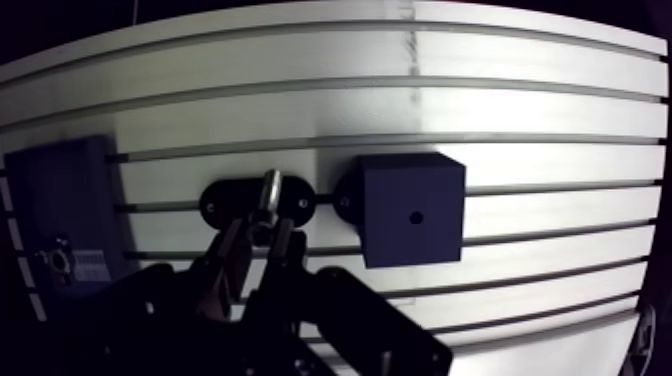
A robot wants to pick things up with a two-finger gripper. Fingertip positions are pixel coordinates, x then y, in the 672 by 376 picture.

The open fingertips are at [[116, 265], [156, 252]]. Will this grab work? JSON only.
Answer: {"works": false, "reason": "off_balance"}

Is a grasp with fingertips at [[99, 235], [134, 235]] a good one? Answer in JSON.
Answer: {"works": true}

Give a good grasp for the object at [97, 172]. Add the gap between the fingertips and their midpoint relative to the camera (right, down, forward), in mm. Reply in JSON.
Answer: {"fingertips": [[88, 204], [132, 205]], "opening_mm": 54, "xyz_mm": [-217, 6, 329]}

